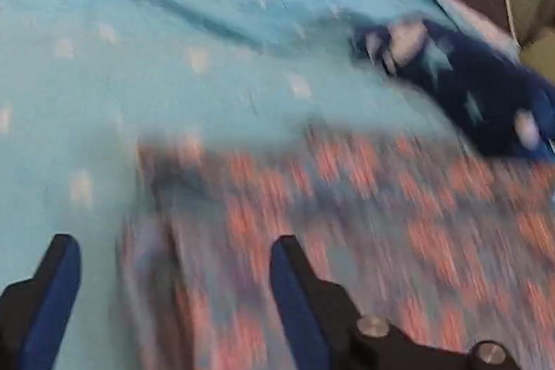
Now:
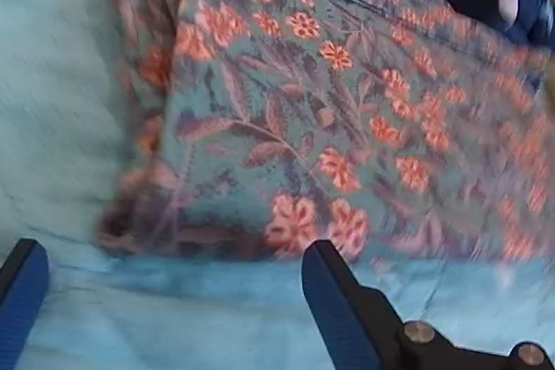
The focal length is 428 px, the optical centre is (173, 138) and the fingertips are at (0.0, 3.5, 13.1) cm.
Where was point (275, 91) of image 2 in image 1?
out of view
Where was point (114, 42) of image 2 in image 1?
out of view
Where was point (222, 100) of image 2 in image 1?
out of view
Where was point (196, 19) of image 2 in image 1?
[210, 363]
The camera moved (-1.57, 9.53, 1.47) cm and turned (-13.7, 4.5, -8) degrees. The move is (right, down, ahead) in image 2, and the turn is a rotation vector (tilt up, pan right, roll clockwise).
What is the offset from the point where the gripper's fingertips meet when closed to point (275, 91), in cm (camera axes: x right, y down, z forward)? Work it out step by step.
Same point in image 1: out of view, so can't triangulate
Depth ≈ 15.9 cm
Right of the camera = (x - centre x) × depth / focal length = (275 - 173) × 15.9 / 428 = 3.8 cm
Down from the camera = (y - centre y) × depth / focal length = (91 - 138) × 15.9 / 428 = -1.7 cm
From the fingertips = (right, down, depth) - fingertips = (3.8, -1.7, 15.9) - (0.0, 3.5, 13.1) = (3.8, -5.2, 2.8) cm
Would the fingertips close on that exact spot? no
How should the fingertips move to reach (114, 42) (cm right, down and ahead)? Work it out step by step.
Same point in image 1: out of view, so can't triangulate
Depth ≈ 17.2 cm
Right of the camera = (x - centre x) × depth / focal length = (114 - 173) × 17.2 / 428 = -2.4 cm
Down from the camera = (y - centre y) × depth / focal length = (42 - 138) × 17.2 / 428 = -3.9 cm
From the fingertips = (right, down, depth) - fingertips = (-2.4, -3.9, 17.2) - (0.0, 3.5, 13.1) = (-2.4, -7.4, 4.1) cm
Would the fingertips close on that exact spot? no
